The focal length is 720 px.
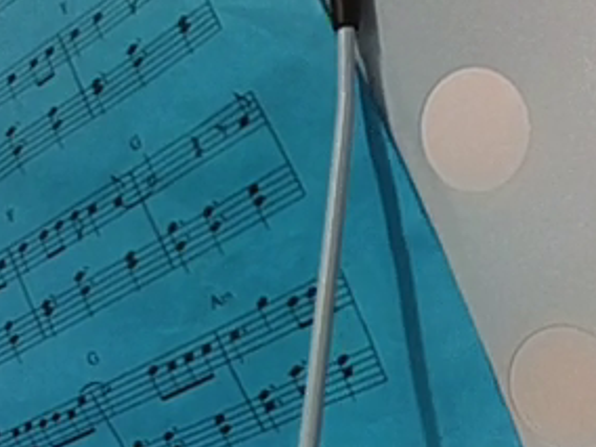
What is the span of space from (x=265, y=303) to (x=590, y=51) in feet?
0.237

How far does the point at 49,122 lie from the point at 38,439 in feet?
0.223

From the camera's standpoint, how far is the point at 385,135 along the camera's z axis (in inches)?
4.94

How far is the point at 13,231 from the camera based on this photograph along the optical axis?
14.4 centimetres

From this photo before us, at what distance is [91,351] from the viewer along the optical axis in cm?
14.2

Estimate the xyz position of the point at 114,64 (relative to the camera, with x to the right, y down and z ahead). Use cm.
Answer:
(-3.7, -3.2, 14.0)

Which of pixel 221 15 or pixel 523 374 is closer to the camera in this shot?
pixel 523 374

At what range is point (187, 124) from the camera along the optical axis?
5.39 inches

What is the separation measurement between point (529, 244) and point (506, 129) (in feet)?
0.060

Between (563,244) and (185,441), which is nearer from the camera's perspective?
(563,244)

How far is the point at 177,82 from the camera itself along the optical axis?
0.138 metres

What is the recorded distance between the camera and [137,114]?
0.139 meters

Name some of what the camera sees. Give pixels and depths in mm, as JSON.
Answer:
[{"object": "sheet", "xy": [57, 345], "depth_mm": 144}]

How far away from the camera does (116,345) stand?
0.141 metres

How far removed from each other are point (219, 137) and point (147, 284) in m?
0.032

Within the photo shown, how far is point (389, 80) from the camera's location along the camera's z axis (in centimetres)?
12.4

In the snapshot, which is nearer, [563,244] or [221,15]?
[563,244]

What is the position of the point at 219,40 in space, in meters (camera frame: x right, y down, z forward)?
(-0.015, -0.035, 0.136)
